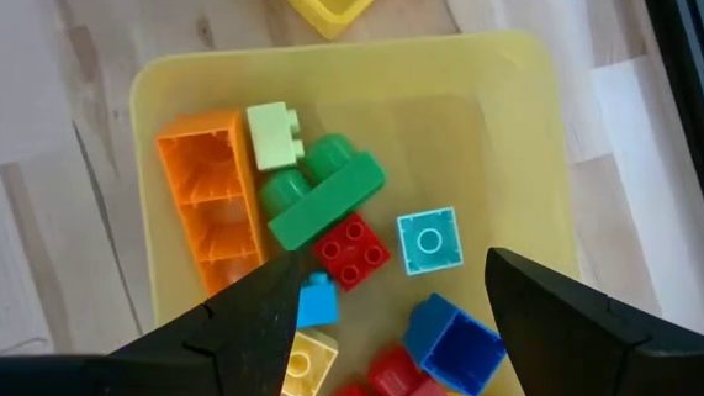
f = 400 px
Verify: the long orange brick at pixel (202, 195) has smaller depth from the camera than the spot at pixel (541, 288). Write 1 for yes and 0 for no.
0
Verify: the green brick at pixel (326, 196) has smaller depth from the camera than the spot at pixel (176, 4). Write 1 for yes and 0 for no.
1
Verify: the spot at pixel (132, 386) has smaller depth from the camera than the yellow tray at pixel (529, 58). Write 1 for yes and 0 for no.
1
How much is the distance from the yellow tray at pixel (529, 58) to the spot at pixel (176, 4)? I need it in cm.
19.7 cm
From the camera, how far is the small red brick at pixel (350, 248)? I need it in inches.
8.4 in
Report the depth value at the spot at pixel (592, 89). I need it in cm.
25.3 cm
